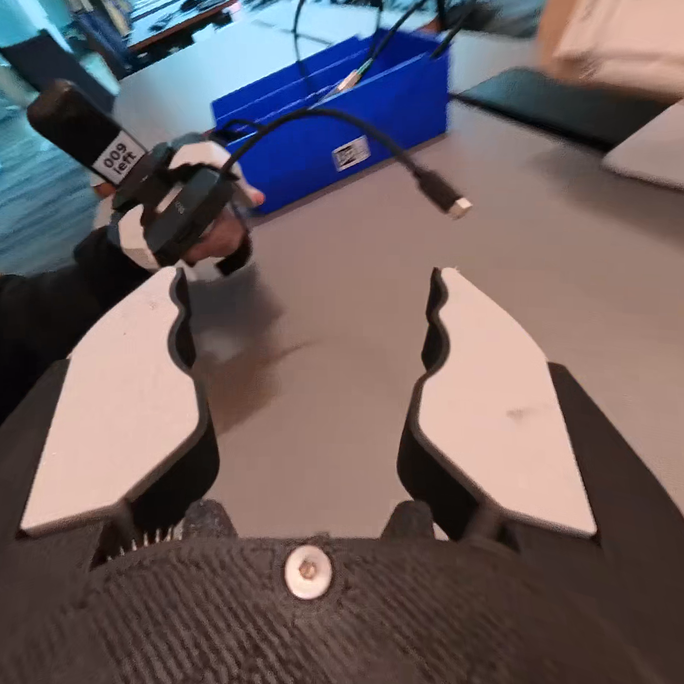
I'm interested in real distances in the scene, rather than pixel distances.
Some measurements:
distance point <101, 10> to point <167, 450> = 6113 mm
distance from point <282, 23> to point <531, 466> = 1548 mm
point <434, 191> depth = 186 mm
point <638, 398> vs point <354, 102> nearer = point <638, 398>
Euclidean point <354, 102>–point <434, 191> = 308 mm
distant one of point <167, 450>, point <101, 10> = point <101, 10>
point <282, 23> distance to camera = 1173 mm
